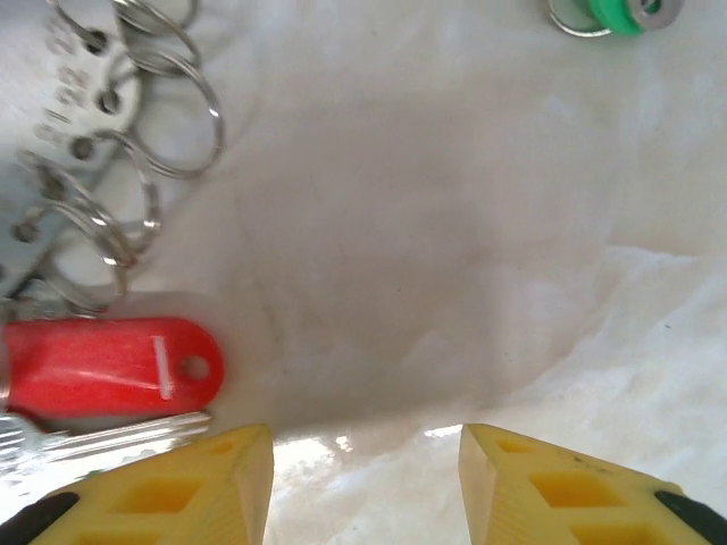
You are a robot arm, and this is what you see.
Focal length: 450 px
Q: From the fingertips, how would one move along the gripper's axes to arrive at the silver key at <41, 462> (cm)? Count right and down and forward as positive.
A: (-7.0, 0.5, 0.0)
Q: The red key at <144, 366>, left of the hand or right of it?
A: left
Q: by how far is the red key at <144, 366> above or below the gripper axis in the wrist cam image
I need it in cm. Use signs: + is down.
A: -1.7
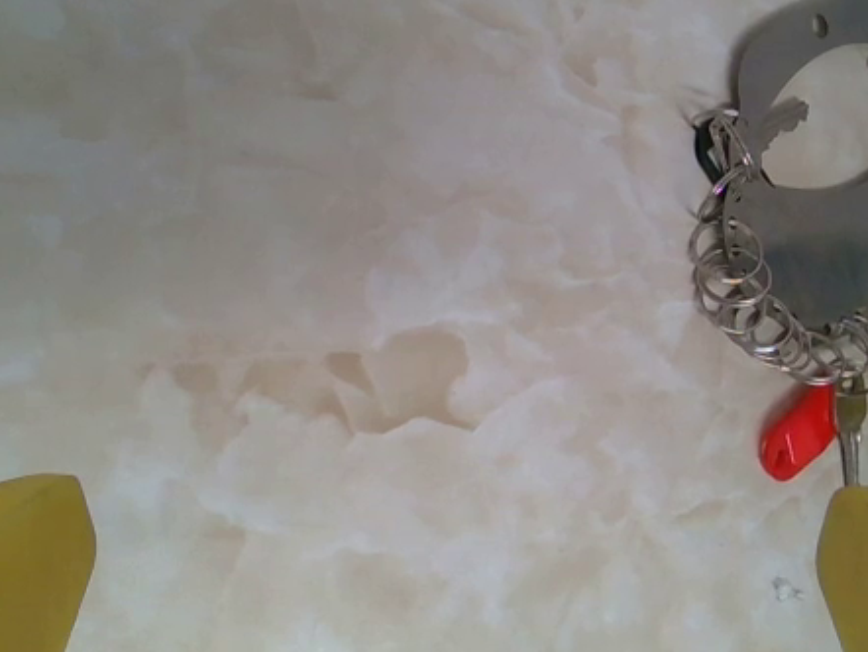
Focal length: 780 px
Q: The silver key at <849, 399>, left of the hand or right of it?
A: right
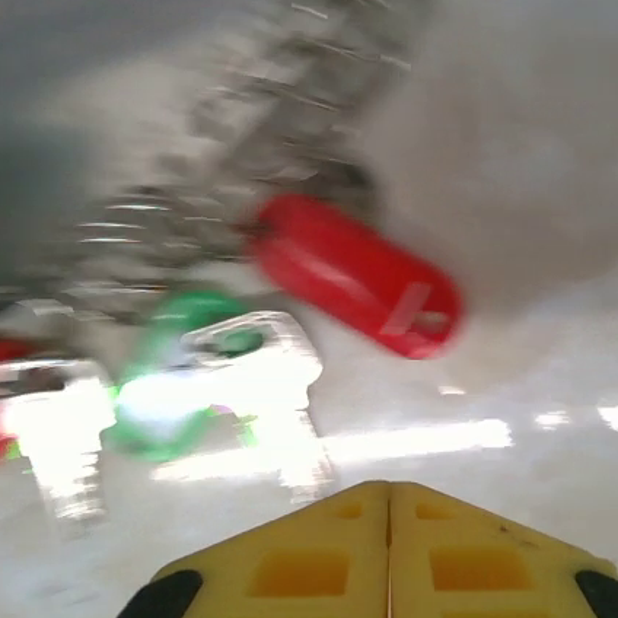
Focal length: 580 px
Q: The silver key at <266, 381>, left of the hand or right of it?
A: left
